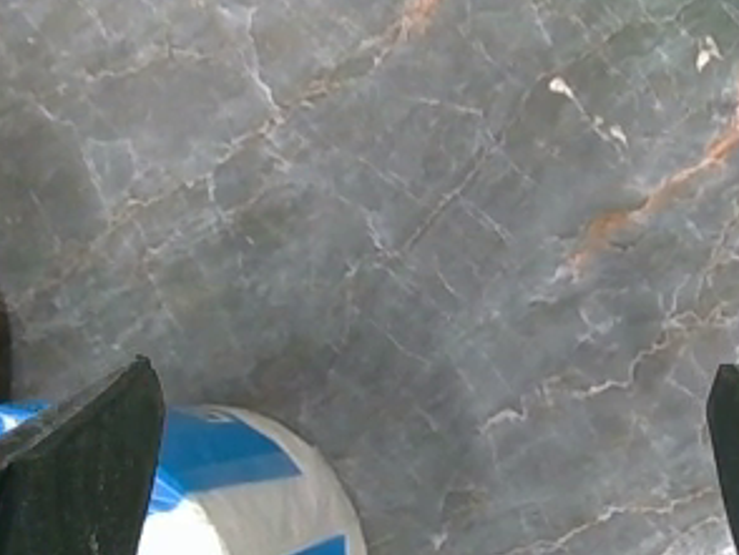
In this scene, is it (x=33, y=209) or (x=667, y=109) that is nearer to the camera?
(x=667, y=109)

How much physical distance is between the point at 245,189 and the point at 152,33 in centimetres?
7.0

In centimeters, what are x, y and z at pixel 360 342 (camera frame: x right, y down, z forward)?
(-0.2, 2.1, 32.4)

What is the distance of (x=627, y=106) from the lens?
31.0 cm

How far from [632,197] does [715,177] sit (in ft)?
0.087

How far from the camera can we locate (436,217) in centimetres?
32.3

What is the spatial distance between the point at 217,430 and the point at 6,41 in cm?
19.3

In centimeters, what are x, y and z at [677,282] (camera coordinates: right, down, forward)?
(9.6, 0.2, 29.9)

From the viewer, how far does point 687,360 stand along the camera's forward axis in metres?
0.296

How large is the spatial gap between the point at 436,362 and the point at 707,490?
0.092m

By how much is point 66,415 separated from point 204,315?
0.218 m

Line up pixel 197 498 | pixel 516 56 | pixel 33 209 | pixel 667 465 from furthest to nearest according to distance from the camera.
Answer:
pixel 33 209 → pixel 516 56 → pixel 667 465 → pixel 197 498

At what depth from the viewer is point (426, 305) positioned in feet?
1.050

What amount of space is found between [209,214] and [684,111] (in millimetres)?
163

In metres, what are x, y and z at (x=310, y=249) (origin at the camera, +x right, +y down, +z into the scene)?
(-0.019, -0.009, 0.333)

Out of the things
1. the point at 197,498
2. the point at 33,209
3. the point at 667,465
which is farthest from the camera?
the point at 33,209

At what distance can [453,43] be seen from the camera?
1.078 feet

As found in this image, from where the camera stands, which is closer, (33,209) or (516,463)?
(516,463)

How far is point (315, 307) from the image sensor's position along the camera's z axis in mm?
330

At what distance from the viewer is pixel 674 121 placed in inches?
12.03

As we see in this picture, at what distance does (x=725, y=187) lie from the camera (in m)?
0.299

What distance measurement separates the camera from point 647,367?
0.979ft
